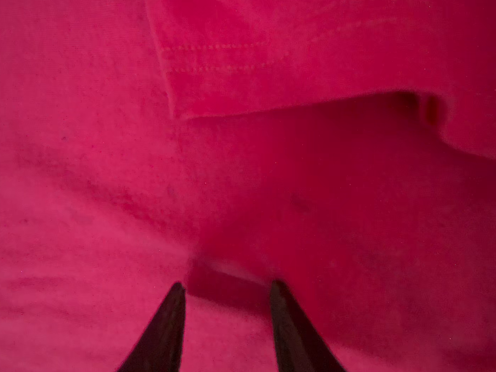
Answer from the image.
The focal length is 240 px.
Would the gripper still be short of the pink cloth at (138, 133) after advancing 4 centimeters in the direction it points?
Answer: Nope.
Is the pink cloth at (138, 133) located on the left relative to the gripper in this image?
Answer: Yep.
